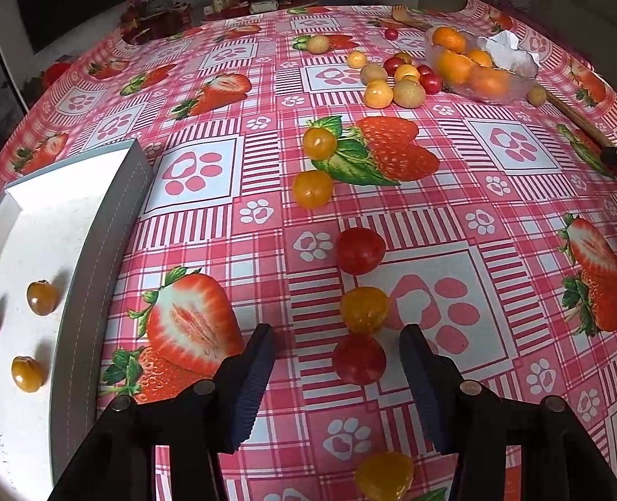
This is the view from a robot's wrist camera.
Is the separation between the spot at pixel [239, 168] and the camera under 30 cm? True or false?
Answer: true
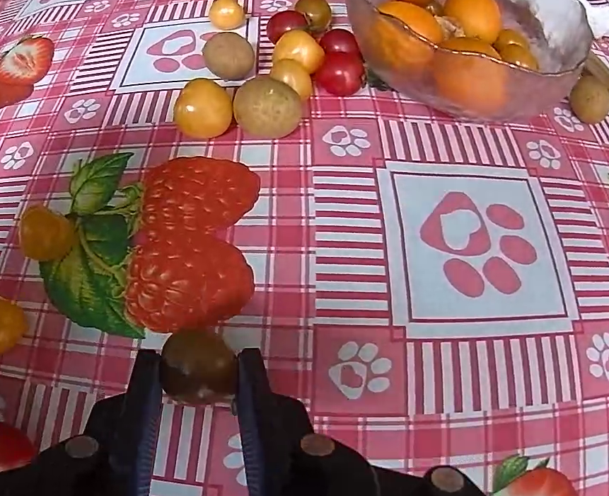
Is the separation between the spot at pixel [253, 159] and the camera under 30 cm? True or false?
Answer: true
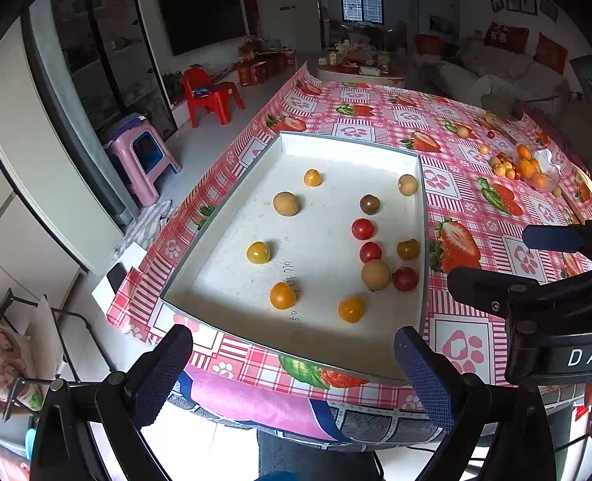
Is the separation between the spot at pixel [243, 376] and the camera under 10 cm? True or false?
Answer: false
